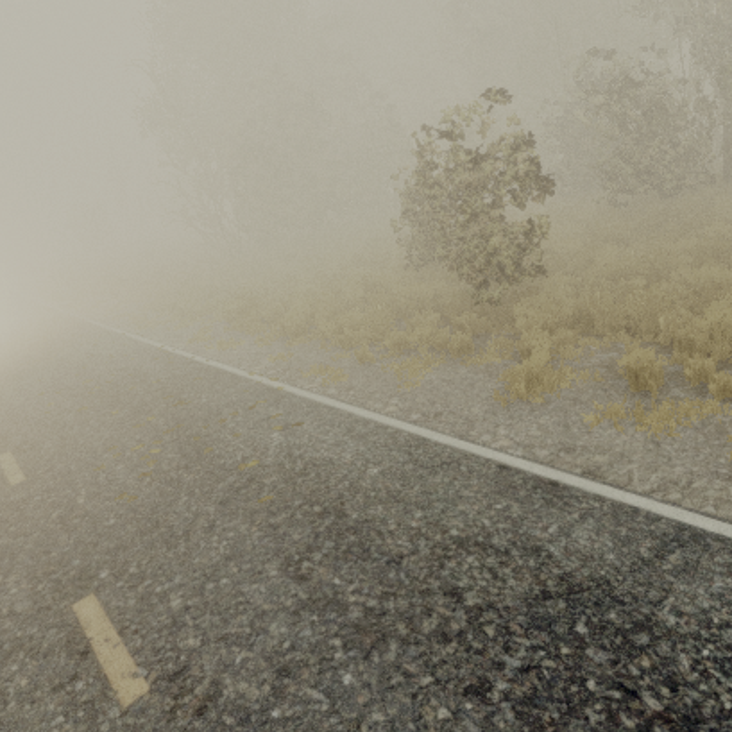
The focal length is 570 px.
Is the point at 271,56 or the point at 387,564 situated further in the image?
the point at 271,56

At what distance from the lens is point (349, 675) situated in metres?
3.72

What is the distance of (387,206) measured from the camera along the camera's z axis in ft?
102

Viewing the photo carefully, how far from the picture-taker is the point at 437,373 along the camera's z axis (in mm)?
8762

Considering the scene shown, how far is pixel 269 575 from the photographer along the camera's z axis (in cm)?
486

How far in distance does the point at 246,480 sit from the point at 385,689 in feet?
11.1

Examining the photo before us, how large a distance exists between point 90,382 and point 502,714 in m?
10.9

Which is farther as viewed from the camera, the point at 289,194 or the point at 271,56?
the point at 271,56

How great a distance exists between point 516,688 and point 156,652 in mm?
2599

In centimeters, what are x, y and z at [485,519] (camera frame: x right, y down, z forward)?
(104, 131, 487)

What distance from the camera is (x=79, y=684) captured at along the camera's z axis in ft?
14.1

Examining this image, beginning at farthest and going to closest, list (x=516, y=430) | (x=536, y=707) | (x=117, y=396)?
(x=117, y=396) > (x=516, y=430) > (x=536, y=707)

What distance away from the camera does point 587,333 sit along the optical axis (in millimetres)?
9212

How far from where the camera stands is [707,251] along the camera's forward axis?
1039 cm

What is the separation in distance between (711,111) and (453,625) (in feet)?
59.2

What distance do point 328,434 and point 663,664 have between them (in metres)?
4.65

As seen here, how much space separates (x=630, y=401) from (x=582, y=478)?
1.86 m

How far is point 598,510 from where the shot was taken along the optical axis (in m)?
4.65

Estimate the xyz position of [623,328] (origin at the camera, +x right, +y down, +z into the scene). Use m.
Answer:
(4.13, -0.61, 8.78)

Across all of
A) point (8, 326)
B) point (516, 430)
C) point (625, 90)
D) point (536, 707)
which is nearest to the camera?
point (536, 707)

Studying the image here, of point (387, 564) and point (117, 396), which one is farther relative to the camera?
point (117, 396)

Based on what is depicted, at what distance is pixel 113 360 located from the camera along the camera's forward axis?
13441mm
